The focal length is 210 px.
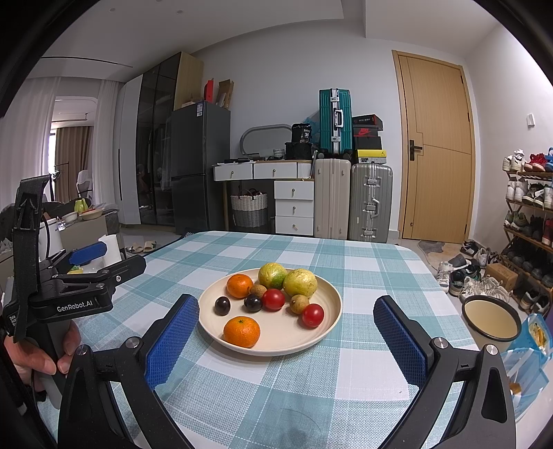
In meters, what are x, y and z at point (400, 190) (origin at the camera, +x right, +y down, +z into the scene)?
(1.181, -0.504, 1.948)

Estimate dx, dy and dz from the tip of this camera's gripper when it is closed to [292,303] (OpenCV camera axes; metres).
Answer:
(0.006, 0.049, 0.146)

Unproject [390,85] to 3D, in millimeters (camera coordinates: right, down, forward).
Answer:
(1104, -1647, 1619)

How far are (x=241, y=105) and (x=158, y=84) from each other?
1.255 m

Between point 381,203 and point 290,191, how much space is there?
0.764 meters

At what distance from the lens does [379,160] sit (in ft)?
5.261

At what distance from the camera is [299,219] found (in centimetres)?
183.8

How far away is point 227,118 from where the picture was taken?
2.103m

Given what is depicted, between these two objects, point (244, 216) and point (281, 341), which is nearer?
point (281, 341)

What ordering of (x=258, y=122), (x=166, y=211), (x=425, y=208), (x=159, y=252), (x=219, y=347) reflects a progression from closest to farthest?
(x=219, y=347)
(x=159, y=252)
(x=425, y=208)
(x=258, y=122)
(x=166, y=211)

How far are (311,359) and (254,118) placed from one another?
8.086ft

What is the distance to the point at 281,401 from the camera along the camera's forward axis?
0.153m

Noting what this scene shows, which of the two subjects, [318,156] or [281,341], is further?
[318,156]

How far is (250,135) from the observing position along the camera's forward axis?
83.35 inches

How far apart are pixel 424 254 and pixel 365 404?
190.5cm

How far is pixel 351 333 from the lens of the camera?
24.2cm

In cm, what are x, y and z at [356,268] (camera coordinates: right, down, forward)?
(14.6, 6.1, 42.7)

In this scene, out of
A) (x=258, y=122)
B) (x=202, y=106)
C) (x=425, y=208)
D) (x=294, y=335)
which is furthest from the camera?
(x=258, y=122)

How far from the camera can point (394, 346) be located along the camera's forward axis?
0.080 m

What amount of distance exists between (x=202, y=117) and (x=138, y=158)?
129.4cm

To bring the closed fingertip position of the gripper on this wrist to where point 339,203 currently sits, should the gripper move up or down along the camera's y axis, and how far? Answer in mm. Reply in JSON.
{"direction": "up", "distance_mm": 331}

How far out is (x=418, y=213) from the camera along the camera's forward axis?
1.955 metres

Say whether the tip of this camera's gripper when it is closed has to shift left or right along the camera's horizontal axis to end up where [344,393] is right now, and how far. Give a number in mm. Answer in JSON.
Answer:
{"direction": "right", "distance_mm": 54}

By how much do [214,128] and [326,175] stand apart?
4.207ft

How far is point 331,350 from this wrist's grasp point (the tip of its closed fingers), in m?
0.137

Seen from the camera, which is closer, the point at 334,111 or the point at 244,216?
the point at 334,111

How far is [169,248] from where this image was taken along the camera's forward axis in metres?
0.541
